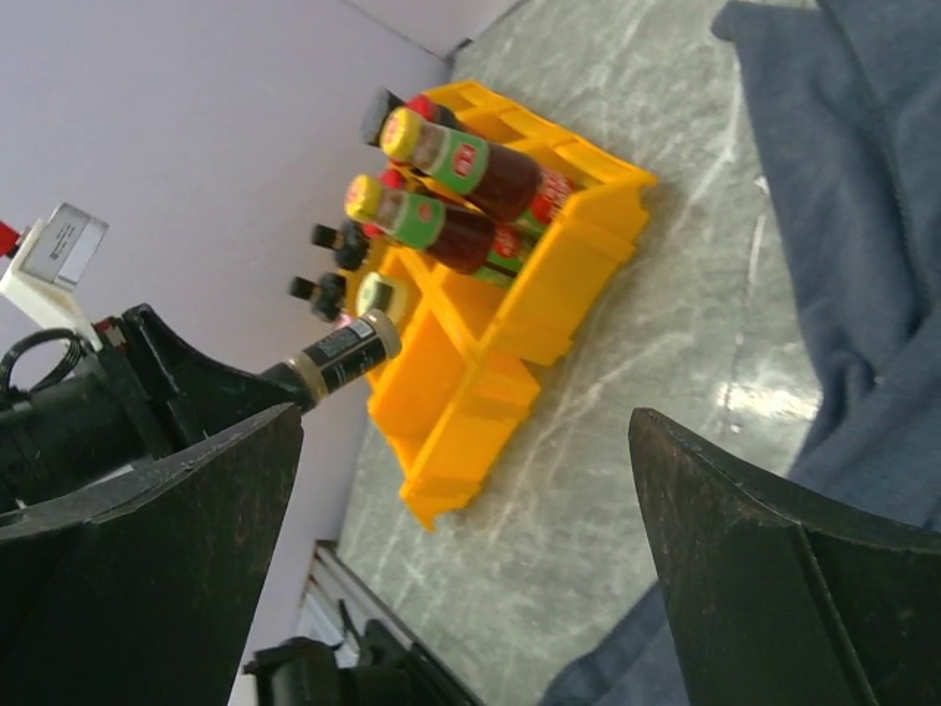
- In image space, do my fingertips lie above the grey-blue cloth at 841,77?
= no
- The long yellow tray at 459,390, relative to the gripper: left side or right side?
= left
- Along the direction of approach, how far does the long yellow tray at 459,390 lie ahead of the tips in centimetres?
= 18.4
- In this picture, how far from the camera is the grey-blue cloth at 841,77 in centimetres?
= 32.8
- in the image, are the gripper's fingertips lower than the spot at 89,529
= no
